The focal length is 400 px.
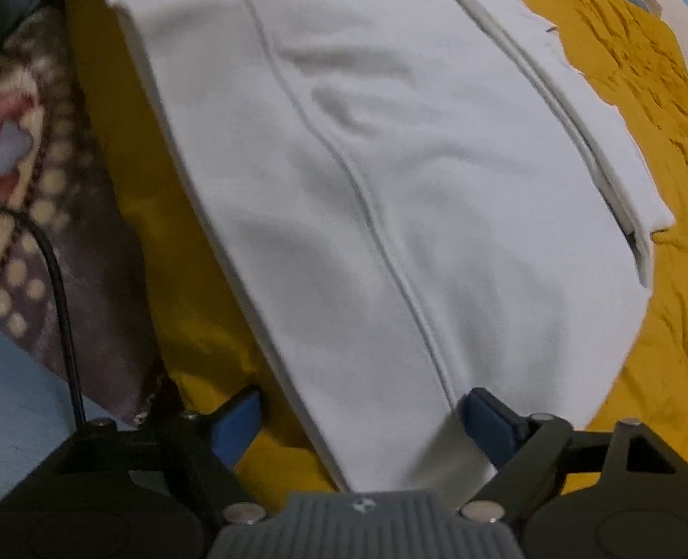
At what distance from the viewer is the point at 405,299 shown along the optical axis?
0.133m

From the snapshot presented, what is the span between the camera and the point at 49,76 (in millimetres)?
215

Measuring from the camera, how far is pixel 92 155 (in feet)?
0.717

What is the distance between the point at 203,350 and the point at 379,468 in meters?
0.078

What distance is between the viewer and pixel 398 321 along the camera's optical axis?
5.21 inches

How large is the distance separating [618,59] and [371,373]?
1.209 meters

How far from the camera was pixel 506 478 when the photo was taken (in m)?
0.064

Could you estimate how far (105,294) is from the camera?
8.03 inches

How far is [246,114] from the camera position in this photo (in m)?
0.136

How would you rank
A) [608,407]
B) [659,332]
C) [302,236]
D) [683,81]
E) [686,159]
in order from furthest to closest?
1. [683,81]
2. [686,159]
3. [659,332]
4. [608,407]
5. [302,236]

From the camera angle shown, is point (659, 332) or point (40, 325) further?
point (659, 332)

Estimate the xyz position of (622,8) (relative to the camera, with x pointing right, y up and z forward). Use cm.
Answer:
(101.9, 104.6, 100.1)

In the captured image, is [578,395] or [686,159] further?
[686,159]

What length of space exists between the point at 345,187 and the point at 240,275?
0.045 metres

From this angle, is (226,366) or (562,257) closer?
(226,366)

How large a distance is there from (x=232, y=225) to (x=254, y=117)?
1.64 inches

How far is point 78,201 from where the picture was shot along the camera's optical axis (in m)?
0.208

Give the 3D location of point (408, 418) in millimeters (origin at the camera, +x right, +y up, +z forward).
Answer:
(22, -47, 132)

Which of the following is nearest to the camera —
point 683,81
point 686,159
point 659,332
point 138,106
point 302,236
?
point 302,236

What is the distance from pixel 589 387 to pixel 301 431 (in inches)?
5.12

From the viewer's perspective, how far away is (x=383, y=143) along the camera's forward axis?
0.145 meters

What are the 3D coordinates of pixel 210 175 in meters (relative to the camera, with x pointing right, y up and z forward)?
(-0.045, 0.036, 0.130)

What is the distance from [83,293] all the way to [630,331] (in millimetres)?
325
